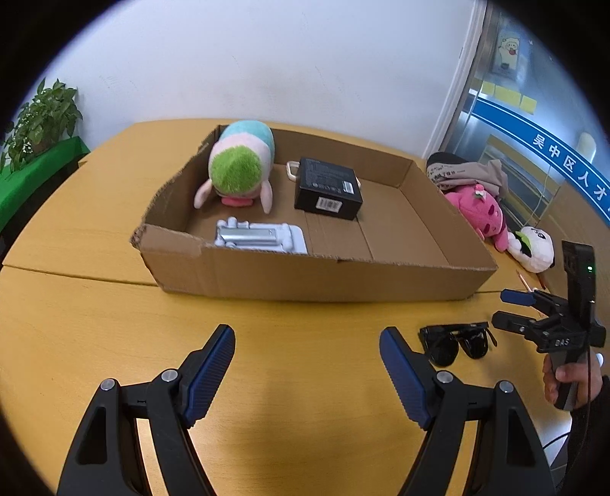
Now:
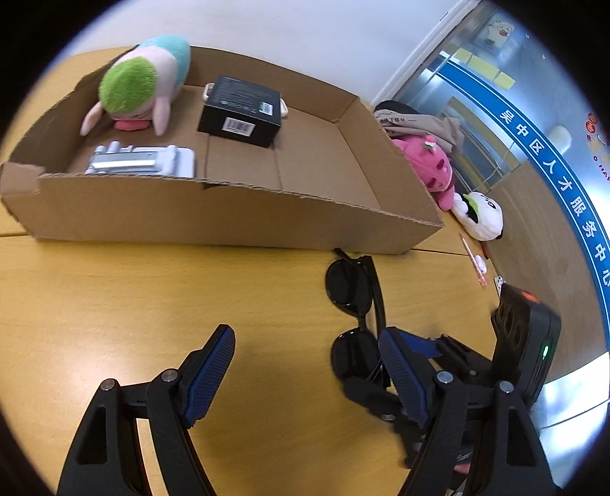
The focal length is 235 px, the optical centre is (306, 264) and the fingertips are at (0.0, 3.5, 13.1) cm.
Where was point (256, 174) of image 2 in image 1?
[350, 245]
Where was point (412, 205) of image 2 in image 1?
[472, 256]
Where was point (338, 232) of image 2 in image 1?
[420, 287]
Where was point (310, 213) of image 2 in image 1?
[403, 276]
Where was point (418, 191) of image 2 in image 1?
[476, 243]
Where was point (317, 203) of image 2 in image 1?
[407, 268]
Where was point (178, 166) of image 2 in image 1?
[294, 241]
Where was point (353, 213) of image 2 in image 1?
[431, 272]
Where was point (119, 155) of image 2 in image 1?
[242, 231]
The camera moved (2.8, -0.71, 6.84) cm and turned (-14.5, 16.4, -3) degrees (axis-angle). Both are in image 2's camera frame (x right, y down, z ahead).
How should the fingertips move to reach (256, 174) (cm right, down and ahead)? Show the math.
Match in image 1: (350, 245)
Lens distortion: too large to triangulate
Estimated depth: about 24.2 cm
Right of the camera: about -5.5 cm
Down from the camera: about -9.9 cm
From the fingertips = (right, down, depth) - fingertips = (-5.5, -9.9, 24.2) - (0.0, 3.5, 13.1) = (-5.5, -13.4, 11.1) cm
Would closing now pinch that exact spot? no
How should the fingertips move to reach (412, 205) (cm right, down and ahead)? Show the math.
Match in image 1: (472, 256)
Lens distortion: too large to triangulate
Estimated depth: about 28.8 cm
Right of the camera: about 14.4 cm
Down from the camera: about -8.0 cm
From the fingertips = (right, down, depth) - fingertips = (14.4, -8.0, 28.8) - (0.0, 3.5, 13.1) = (14.4, -11.5, 15.7) cm
Would closing now pinch that exact spot? no
